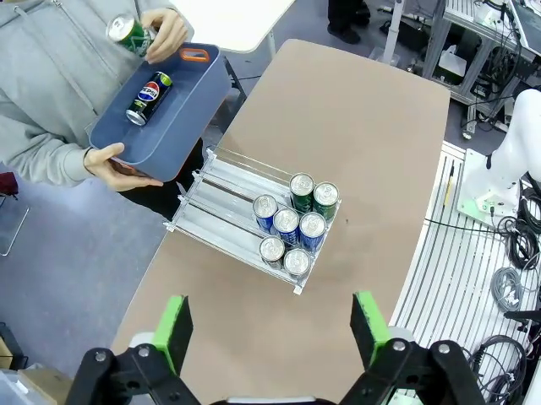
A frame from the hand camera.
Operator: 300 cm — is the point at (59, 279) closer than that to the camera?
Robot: Yes.
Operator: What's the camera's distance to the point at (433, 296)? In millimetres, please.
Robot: Roughly 761 mm.
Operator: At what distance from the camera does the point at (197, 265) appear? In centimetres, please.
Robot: Roughly 72.8 cm.
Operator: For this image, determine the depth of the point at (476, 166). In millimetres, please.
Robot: Roughly 851 mm.
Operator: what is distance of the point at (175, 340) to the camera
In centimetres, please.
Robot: Roughly 11.2 cm.
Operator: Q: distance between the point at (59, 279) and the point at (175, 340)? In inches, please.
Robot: Roughly 84.9 in.
